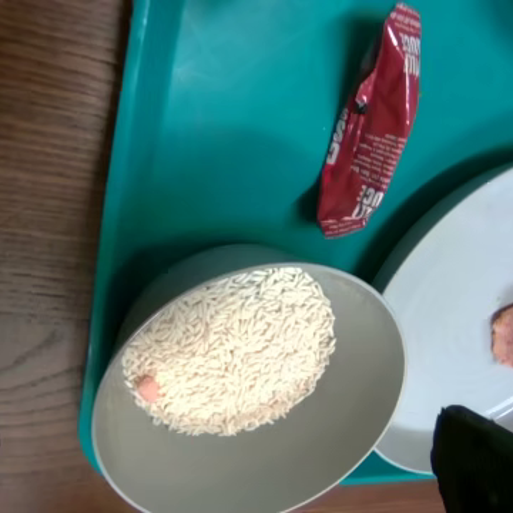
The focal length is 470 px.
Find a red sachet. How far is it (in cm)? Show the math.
Location: (379, 109)
Edge pixels: (342, 111), (406, 136)
Size in the image = sqrt((406 - 342)^2 + (136 - 111)^2) = 69 px
Physical size ≈ 2.5 cm
Distance from the camera = focal length * physical size / size in the image = 470 * 2.5 / 69 = 17.0 cm
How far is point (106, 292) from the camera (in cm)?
17.2
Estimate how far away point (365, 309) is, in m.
0.188
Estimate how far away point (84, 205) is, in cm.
17.4
